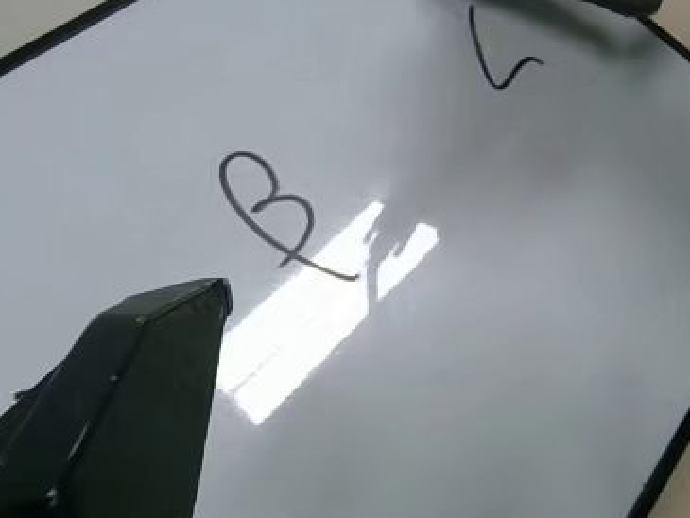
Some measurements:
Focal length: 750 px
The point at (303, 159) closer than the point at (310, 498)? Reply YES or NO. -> NO
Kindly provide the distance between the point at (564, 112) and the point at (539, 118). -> Around 0.010 m
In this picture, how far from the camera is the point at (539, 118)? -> Around 0.242 m
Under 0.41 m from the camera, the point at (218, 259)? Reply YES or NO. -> YES
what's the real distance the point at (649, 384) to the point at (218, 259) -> Around 0.127 m
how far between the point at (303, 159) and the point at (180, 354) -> Around 0.139 m
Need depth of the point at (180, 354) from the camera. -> Around 0.087 m
